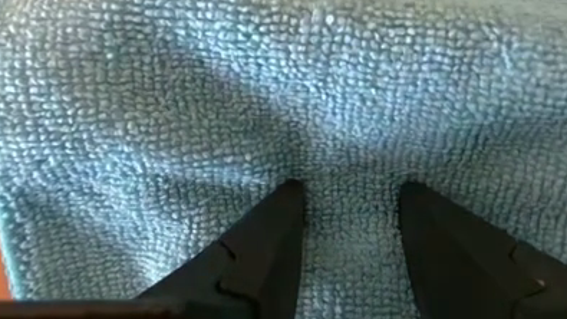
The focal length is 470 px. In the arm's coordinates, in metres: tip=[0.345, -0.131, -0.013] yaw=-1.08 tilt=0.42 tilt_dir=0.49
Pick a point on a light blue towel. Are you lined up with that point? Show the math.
Light blue towel: at (346, 150)
Spot straight below the gripper: (357, 205)
Gap right in the image ≈ -0.003 m
Gap up in the image ≈ 0.013 m
Image right, in the arm's axes = (cos(yaw), sin(yaw)) = (cos(-1.08), sin(-1.08)) = (0.471, -0.882)
Image up, in the arm's axes = (-sin(yaw), cos(yaw)) = (0.882, 0.471)
Move = gap right * image right + gap up * image up = -0.003 * (0.471, -0.882) + 0.013 * (0.882, 0.471) = (0.010, 0.009) m
Goal = tip + move = (0.345, -0.131) + (0.010, 0.009) = (0.355, -0.122) m
Length of the move = sqrt(0.010^2 + 0.009^2) = 0.013 m
Lined up (within 0.02 m)? 0.013 < 0.02, so yes
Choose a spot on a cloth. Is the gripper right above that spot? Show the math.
Cloth: at (346, 191)
Spot straight below the gripper: (357, 205)
Gap right in the image ≈ -0.003 m
Gap up in the image ≈ 0.004 m
Image right, in the arm's axes = (cos(yaw), sin(yaw)) = (cos(-1.08), sin(-1.08)) = (0.471, -0.882)
Image up, in the arm's axes = (-sin(yaw), cos(yaw)) = (0.882, 0.471)
Move = gap right * image right + gap up * image up = -0.003 * (0.471, -0.882) + 0.004 * (0.882, 0.471) = (0.002, 0.005) m
Goal = tip + move = (0.345, -0.131) + (0.002, 0.005) = (0.347, -0.126) m
Length of the move = sqrt(0.002^2 + 0.005^2) = 0.005 m
Lined up (within 0.02 m)? 0.005 < 0.02, so yes
